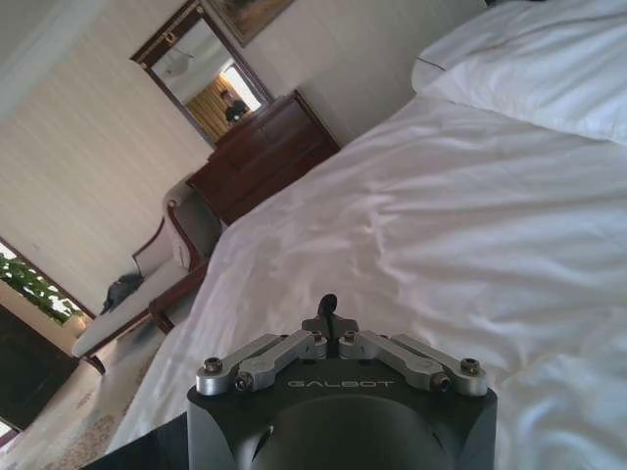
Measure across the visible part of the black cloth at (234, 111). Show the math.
True size ≈ 22.2 cm
Edges: (226, 120), (244, 102)
Size in the image = √((244 - 226)² + (120 - 102)²) = 25 px
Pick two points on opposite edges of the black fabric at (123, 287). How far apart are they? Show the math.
True size ≈ 44.6 cm
Edges: (103, 305), (138, 274)
Size in the image = √((138 - 103)² + (305 - 274)²) = 47 px
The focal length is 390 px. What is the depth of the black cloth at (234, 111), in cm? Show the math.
Depth = focal length × true size / size in the image = 390 × 22.2 / 25 = 346.3 cm
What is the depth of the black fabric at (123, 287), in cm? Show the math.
Depth = focal length × true size / size in the image = 390 × 44.6 / 47 = 370.1 cm
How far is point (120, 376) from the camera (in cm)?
328.8
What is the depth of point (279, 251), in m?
1.070
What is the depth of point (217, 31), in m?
3.061
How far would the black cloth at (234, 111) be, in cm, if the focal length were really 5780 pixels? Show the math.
Depth = focal length × true size / size in the image = 5780 × 22.2 / 25 = 5132.6 cm
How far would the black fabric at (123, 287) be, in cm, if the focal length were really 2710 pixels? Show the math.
Depth = focal length × true size / size in the image = 2710 × 44.6 / 47 = 2571.6 cm
